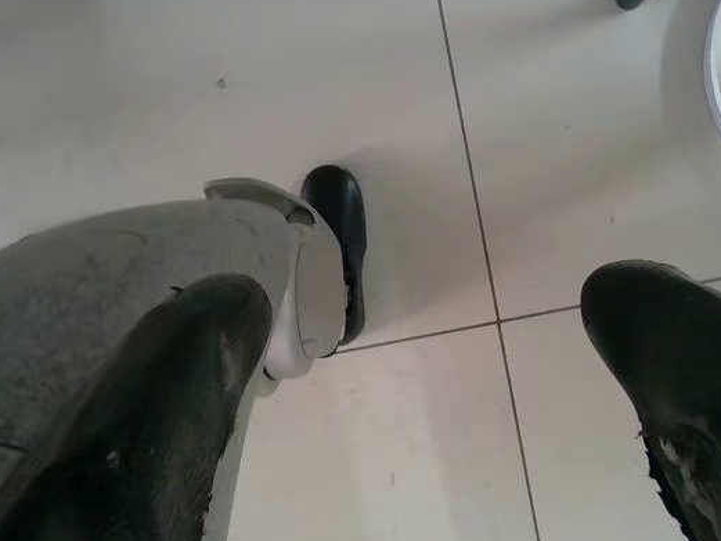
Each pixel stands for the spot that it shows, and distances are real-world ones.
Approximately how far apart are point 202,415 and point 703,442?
0.209 ft

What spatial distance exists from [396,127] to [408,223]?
0.105m

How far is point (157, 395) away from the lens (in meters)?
0.068

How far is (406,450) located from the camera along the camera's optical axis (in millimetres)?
651

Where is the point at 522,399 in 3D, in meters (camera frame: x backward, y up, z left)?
(-0.633, -0.145, -0.183)

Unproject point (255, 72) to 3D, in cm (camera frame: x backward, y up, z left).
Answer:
(-60.9, 21.7, 11.5)

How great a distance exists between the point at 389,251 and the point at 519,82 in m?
0.229

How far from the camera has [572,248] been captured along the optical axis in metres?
0.601

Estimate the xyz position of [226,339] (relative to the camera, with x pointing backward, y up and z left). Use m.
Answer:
(-0.087, -0.010, 0.020)

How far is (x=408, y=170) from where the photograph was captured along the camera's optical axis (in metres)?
0.608

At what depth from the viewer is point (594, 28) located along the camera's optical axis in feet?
1.867

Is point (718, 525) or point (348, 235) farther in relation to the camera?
point (348, 235)

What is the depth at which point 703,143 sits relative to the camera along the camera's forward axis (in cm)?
56.5

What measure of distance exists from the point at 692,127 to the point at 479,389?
1.187 ft

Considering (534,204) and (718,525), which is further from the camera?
(534,204)

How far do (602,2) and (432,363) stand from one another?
431mm

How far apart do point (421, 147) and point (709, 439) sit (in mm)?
559

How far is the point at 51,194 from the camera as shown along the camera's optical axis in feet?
2.139

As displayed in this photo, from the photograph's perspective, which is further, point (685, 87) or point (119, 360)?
point (685, 87)

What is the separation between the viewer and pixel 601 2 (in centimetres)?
56.6

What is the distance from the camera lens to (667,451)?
0.251 ft
